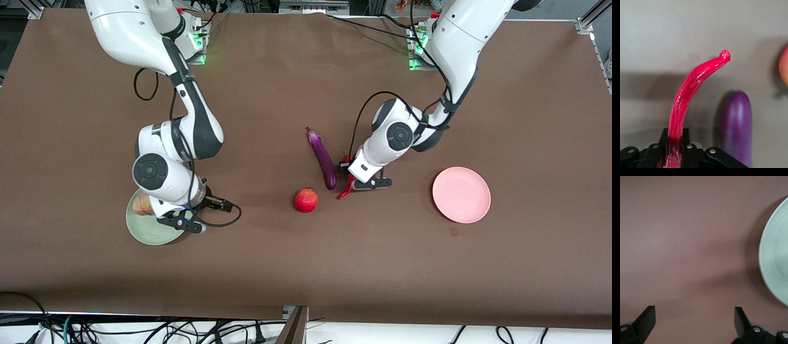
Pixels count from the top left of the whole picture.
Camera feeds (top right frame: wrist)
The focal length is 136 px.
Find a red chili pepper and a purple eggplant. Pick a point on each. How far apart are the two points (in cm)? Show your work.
Red chili pepper: pixel (690, 91), depth ≈ 13.6 cm
Purple eggplant: pixel (735, 129), depth ≈ 15.0 cm
Difference in the image plane ≈ 6.8 cm
Depth difference = 15.0 - 13.6 = 1.4 cm
Straight-line distance = √(difference in the image plane² + depth difference²) = √(6.8² + 1.4²) = 6.9 cm
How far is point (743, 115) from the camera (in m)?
0.150
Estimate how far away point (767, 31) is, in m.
0.167
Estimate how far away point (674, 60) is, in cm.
15.0
